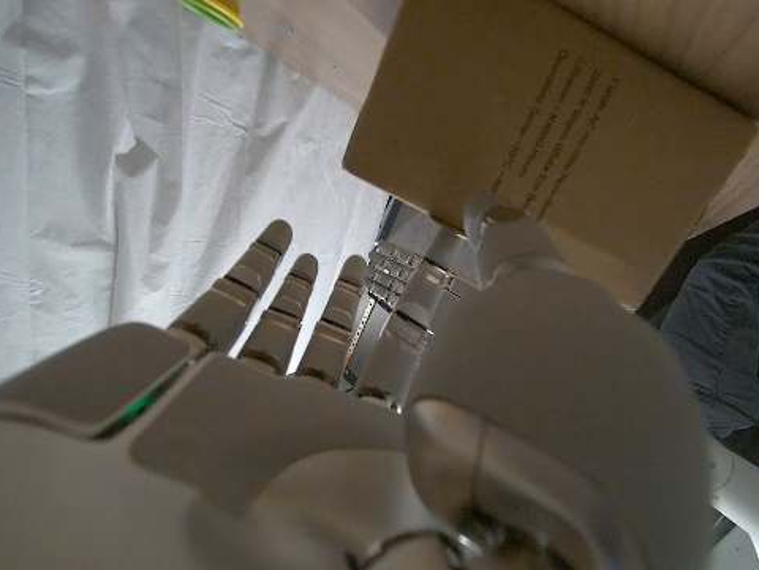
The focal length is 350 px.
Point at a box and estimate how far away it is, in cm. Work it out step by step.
Position in the image: (517, 110)
Opposite edges: (384, 51), (696, 221)
Apparent span = sqrt((696 - 384)**2 + (221 - 51)**2) = 355 px
Real span ~ 15.0 cm
Distance from the camera = focal length * real span / apparent span = 350 * 15.0 / 355 = 14.8 cm
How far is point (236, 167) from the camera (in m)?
0.769
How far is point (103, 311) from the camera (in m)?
0.705
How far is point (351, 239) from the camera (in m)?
1.189
